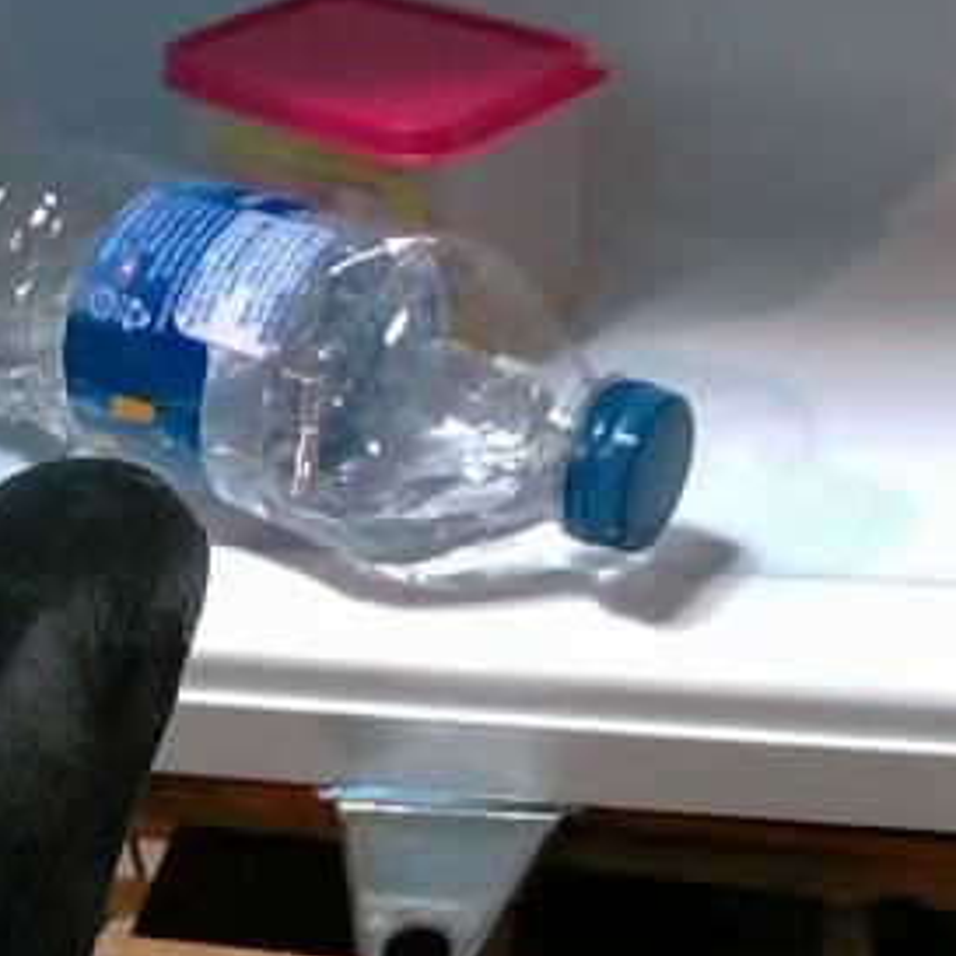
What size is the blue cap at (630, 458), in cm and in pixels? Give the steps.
Physical span ≈ 2.8 cm
Endpoints: (609, 544), (649, 384)
Span in the image = sqrt((649 - 609)^2 + (544 - 384)^2) = 165 px
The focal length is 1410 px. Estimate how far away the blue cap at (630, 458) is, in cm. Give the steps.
Depth = focal length * physical span / span in the image = 1410 * 2.8 / 165 = 23.9 cm
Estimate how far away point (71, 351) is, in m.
0.26
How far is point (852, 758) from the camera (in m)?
0.23
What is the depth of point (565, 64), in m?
0.30
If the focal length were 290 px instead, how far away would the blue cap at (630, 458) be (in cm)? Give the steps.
Depth = focal length * physical span / span in the image = 290 * 2.8 / 165 = 4.9 cm
